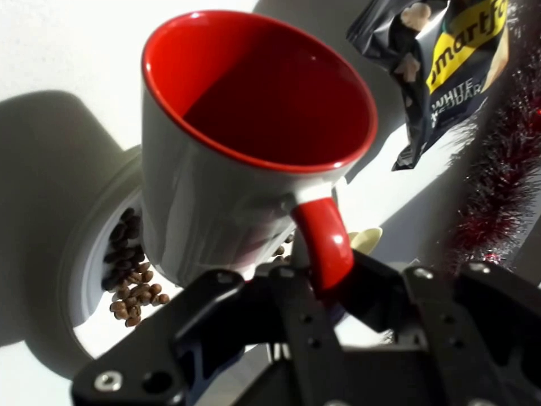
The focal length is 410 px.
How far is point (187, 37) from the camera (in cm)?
15.1
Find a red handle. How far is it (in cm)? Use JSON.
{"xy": [315, 215], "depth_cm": 12.9}
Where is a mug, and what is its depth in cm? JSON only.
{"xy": [260, 110], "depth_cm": 18.0}
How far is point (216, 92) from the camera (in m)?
0.17
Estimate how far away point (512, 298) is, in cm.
11.0
